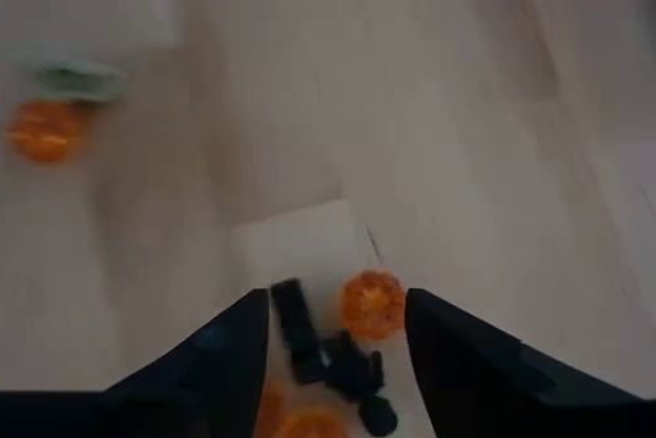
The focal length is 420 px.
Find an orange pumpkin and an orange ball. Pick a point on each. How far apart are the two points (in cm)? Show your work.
Orange pumpkin: pixel (315, 434), depth ≈ 13.4 cm
Orange ball: pixel (372, 295), depth ≈ 14.4 cm
Gap in the image plane ≈ 4.8 cm
Depth gap = 14.4 - 13.4 = 1.0 cm
Total distance = √(gap in the image plane² + depth gap²) = √(4.8² + 1.0²) = 4.9 cm
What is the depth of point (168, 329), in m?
0.15
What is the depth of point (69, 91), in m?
0.15
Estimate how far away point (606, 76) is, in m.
0.16
